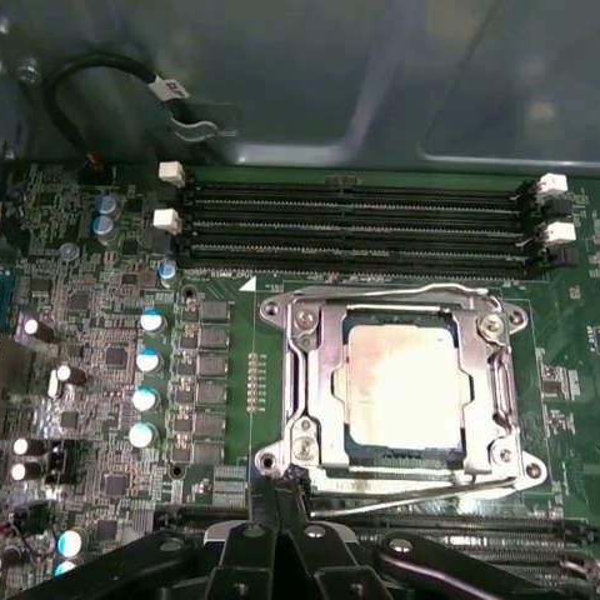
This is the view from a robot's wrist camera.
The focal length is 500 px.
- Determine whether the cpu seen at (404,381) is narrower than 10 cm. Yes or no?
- yes
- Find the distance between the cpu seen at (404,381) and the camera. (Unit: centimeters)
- 17.8 cm.
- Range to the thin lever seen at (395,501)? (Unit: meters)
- I'd say 0.173 m.
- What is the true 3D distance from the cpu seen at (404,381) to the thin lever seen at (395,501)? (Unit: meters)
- My estimate is 0.042 m.
